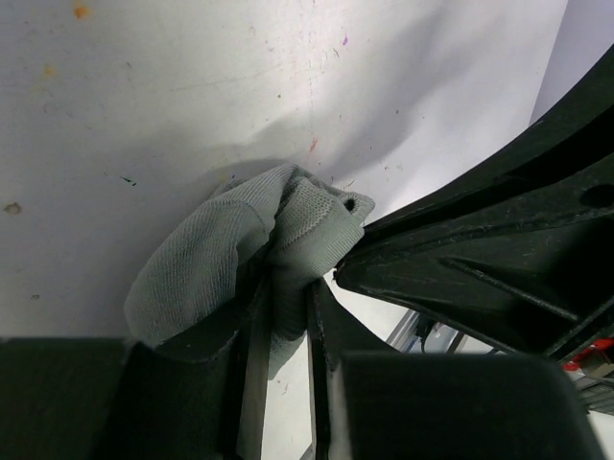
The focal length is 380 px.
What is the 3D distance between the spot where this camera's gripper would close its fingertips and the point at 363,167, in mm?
77

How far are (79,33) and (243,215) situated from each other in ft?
0.185

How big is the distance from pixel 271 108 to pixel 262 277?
58 millimetres

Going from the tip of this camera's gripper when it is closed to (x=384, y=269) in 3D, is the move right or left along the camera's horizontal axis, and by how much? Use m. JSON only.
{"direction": "right", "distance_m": 0.032}

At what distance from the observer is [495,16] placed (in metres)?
0.267

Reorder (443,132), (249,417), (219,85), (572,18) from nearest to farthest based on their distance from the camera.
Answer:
(249,417) → (219,85) → (443,132) → (572,18)

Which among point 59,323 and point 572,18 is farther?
point 572,18

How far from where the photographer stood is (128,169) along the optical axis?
0.096 m

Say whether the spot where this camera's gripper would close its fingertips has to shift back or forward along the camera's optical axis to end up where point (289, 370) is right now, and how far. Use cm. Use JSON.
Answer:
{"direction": "forward", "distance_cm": 6.7}

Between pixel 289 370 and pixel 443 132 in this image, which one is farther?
pixel 443 132

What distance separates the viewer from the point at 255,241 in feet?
0.391

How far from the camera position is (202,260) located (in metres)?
0.104

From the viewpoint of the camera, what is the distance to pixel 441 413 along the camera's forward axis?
31mm

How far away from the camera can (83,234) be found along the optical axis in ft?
0.305

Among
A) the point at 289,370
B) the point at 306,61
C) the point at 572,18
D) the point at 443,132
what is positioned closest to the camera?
the point at 306,61

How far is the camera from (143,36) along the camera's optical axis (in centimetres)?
8.7

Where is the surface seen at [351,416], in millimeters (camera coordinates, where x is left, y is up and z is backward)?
(-4, -16, -33)

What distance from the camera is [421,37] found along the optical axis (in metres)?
0.193

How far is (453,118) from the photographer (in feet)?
0.908

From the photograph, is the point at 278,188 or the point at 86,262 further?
the point at 278,188

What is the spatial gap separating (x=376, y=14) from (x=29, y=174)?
0.140m

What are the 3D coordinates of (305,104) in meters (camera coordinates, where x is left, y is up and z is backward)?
(0.000, 0.048, -0.141)

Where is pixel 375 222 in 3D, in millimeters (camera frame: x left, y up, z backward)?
(-26, 4, -138)

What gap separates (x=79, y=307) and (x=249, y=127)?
2.86 inches

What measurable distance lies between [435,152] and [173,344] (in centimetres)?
24.6

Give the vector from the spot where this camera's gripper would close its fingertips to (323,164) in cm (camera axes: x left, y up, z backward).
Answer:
(-1.4, 4.8, -1.6)

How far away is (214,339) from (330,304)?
0.037 meters
